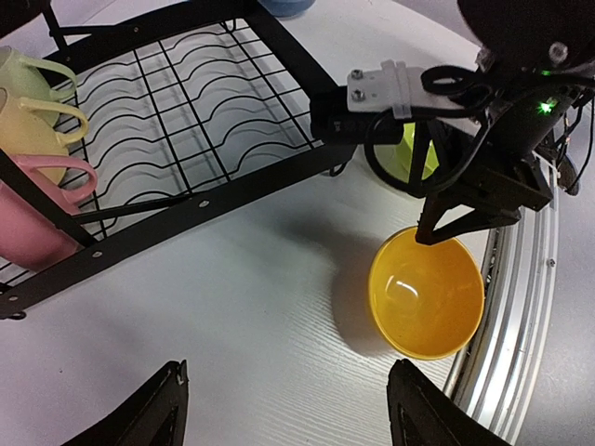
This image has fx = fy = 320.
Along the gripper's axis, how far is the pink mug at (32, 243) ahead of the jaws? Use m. 0.098 m
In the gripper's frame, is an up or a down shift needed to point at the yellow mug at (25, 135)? up
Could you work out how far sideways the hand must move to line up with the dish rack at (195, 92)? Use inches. left by 4.2 in
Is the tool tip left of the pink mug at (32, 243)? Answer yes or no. no
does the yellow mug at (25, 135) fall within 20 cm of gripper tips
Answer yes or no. no
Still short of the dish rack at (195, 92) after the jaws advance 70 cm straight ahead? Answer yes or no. no
